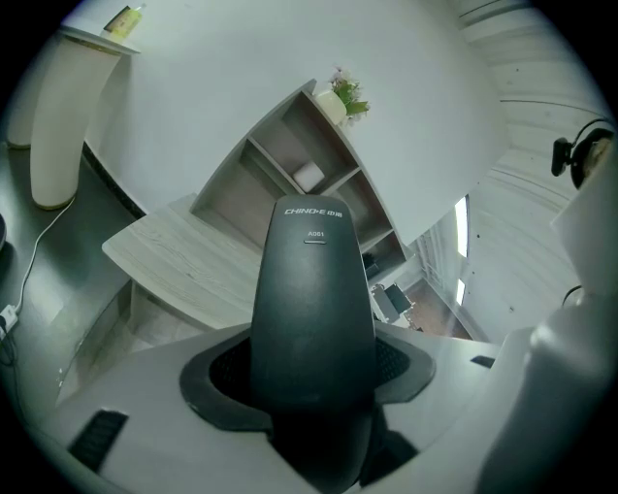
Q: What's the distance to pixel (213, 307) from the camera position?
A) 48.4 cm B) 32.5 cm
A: B
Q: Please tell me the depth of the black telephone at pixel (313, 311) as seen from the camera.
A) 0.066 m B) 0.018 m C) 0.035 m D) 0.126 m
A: A
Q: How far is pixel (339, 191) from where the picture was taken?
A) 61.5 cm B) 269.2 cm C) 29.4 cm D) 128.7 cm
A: A
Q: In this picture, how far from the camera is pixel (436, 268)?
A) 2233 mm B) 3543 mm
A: B
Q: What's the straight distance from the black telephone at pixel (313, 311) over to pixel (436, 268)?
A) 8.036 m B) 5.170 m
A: B
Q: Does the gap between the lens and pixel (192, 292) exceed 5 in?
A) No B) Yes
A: B
